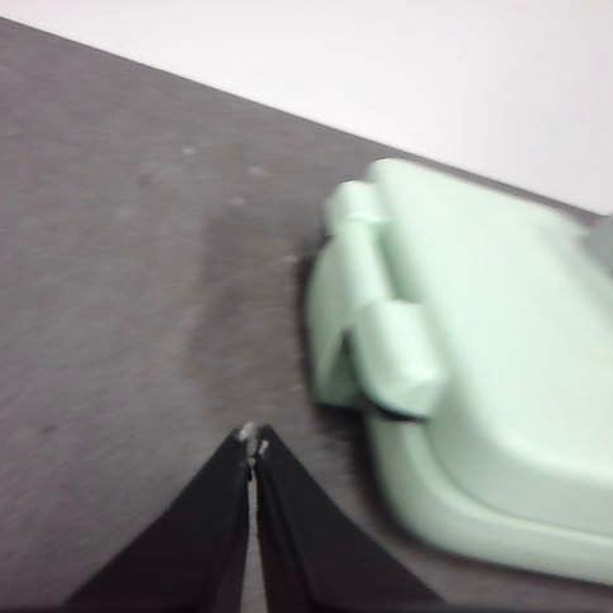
(1) State the distance between the gripper fingertips and the lid.
(A) 0.298 meters (B) 0.140 meters (C) 0.065 meters (D) 0.636 meters
Solution: (B)
